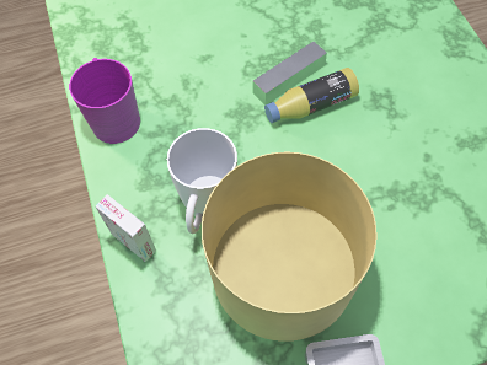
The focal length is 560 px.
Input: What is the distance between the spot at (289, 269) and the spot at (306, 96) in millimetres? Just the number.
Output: 269
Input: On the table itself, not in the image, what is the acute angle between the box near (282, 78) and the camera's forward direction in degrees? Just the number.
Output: 54
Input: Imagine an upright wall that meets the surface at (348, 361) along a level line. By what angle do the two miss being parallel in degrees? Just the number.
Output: 90
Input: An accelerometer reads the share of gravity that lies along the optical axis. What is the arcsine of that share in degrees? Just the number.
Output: 62
